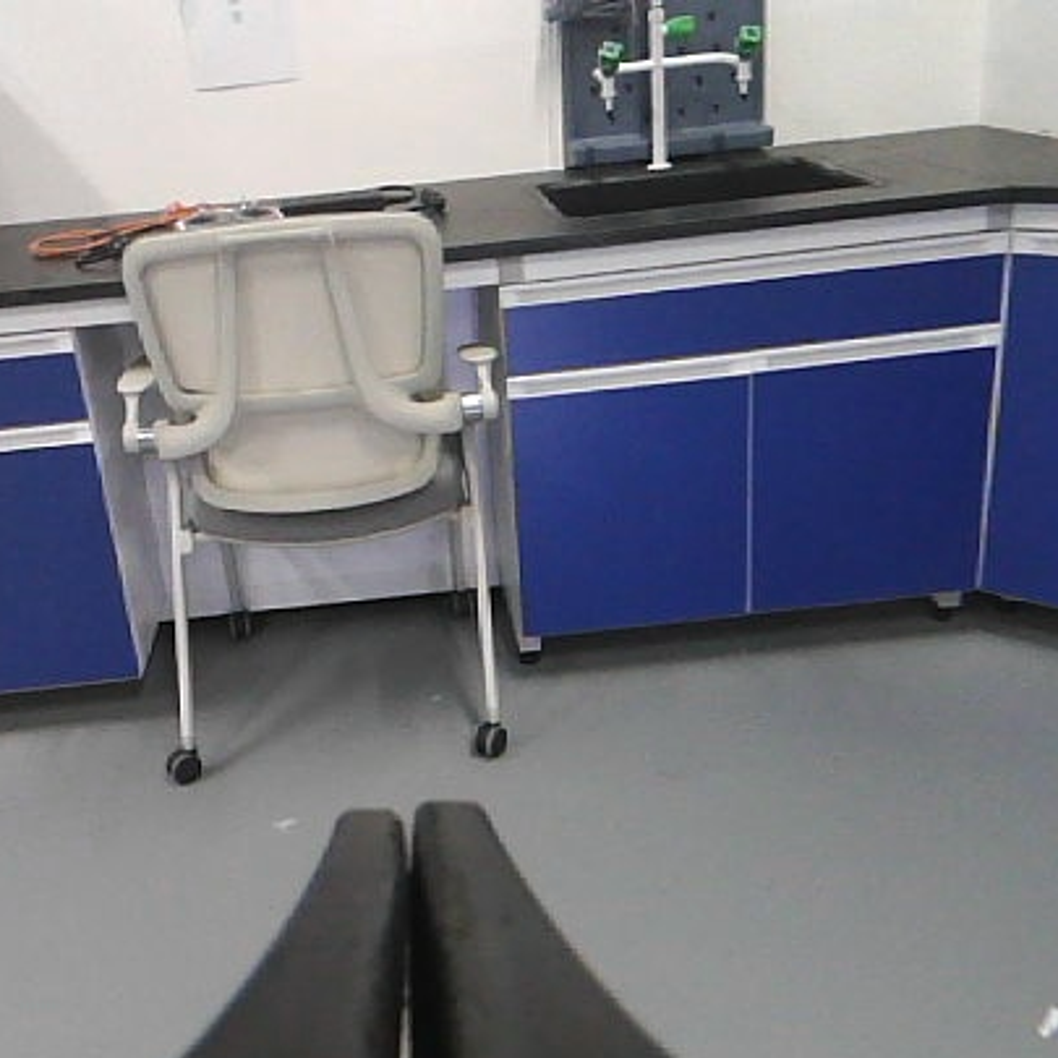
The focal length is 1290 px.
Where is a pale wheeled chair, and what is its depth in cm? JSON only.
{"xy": [309, 393], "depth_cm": 179.3}
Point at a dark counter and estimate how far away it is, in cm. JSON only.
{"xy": [960, 158], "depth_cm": 218.6}
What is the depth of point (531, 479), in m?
2.086
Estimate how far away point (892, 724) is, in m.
1.958
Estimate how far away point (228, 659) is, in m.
2.389
